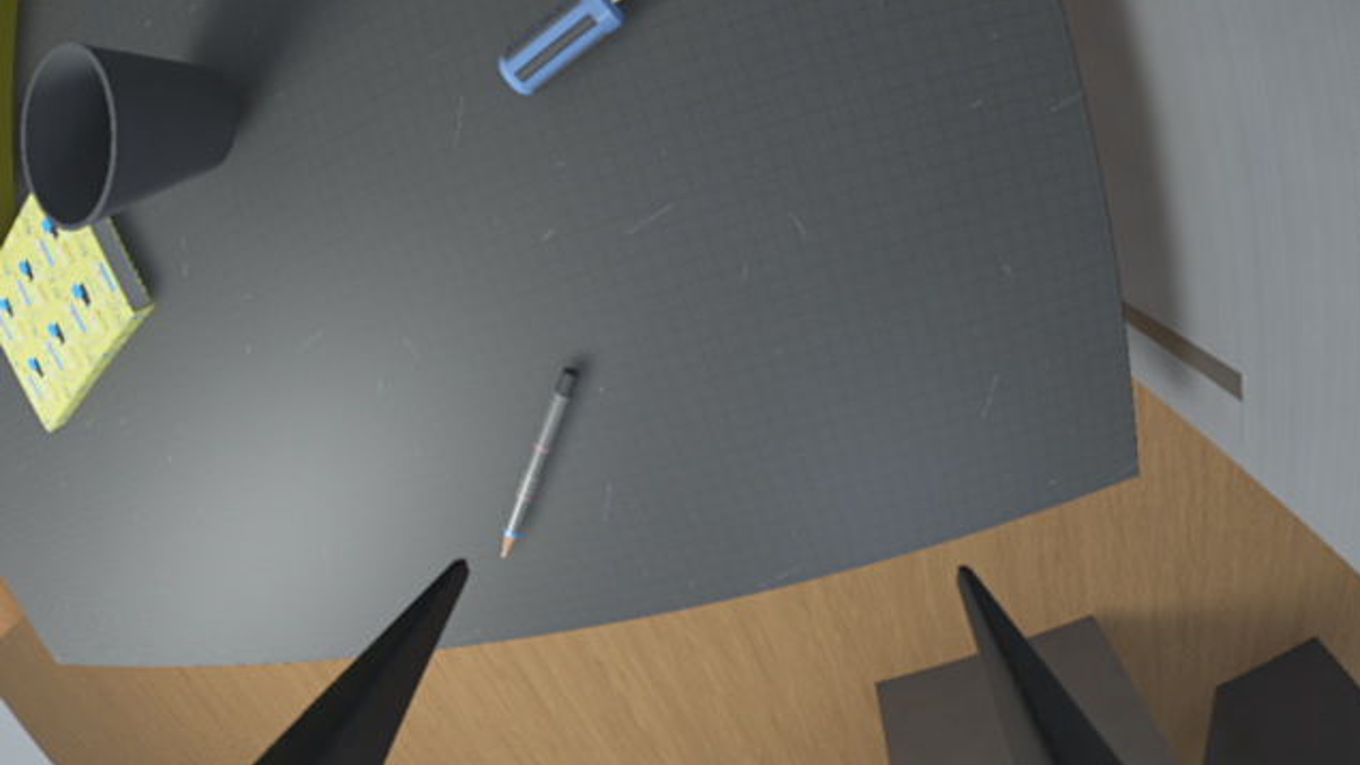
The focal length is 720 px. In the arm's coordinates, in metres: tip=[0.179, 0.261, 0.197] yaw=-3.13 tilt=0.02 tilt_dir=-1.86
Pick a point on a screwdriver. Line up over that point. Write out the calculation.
Screwdriver: pixel (577, 26)
Going straight down, the gripper lands at: (739, 274)
Gap right in the picture ≈ -0.066 m
Gap up in the picture ≈ 0.114 m
Picture right, in the arm's axes = (cos(yaw), sin(yaw)) = (cos(-3.13), sin(-3.13)) = (-1.000, -0.012)
Picture up, in the arm's axes = (-sin(yaw), cos(yaw)) = (0.012, -1.000)
Move = gap right × picture right + gap up × picture up = -0.066 × (-1.000, -0.012) + 0.114 × (0.012, -1.000) = (0.067, -0.113) m
Target = tip + move = (0.179, 0.261) + (0.067, -0.113) = (0.246, 0.148) m
Distance to move = √(0.067² + (-0.113)²) = 0.131 m
Lined up before the move (within 0.02 m)? 0.131 ≥ 0.02, so no
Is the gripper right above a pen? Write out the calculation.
Pen: pixel (540, 455)
Going straight down, the gripper lands at: (739, 274)
Gap right in the picture ≈ -0.103 m
Gap up in the picture ≈ -0.092 m
Picture right, in the arm's axes = (cos(yaw), sin(yaw)) = (cos(-3.13), sin(-3.13)) = (-1.000, -0.012)
Picture up, in the arm's axes = (-sin(yaw), cos(yaw)) = (0.012, -1.000)
Move = gap right × picture right + gap up × picture up = -0.103 × (-1.000, -0.012) + (-0.092) × (0.012, -1.000) = (0.102, 0.093) m
Target = tip + move = (0.179, 0.261) + (0.102, 0.093) = (0.281, 0.354) m
Distance to move = √(0.102² + 0.093²) = 0.138 m
Lined up (within 0.02 m)? 0.138 ≥ 0.02, so no
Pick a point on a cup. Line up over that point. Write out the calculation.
Cup: pixel (148, 129)
Going straight down, the gripper lands at: (739, 274)
Gap right in the picture ≈ -0.263 m
Gap up in the picture ≈ 0.092 m
Picture right, in the arm's axes = (cos(yaw), sin(yaw)) = (cos(-3.13), sin(-3.13)) = (-1.000, -0.012)
Picture up, in the arm's axes = (-sin(yaw), cos(yaw)) = (0.012, -1.000)
Move = gap right × picture right + gap up × picture up = -0.263 × (-1.000, -0.012) + 0.092 × (0.012, -1.000) = (0.264, -0.089) m
Target = tip + move = (0.179, 0.261) + (0.264, -0.089) = (0.443, 0.172) m
Distance to move = √(0.264² + (-0.089)²) = 0.279 m
Lined up before the move (within 0.02 m)? 0.279 ≥ 0.02, so no
